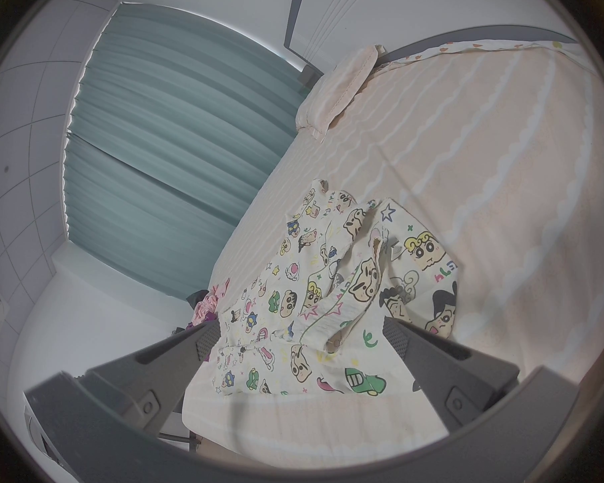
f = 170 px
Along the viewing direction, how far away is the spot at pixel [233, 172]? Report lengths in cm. 147.4 centimetres
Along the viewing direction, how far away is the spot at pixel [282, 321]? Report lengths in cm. 29.6 centimetres
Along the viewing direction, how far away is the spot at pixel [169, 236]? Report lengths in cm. 168.7 centimetres
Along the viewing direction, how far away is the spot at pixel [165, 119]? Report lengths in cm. 105.2 centimetres
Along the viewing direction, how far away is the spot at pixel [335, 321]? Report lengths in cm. 17.6 centimetres
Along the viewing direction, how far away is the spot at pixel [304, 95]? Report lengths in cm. 121.5 centimetres
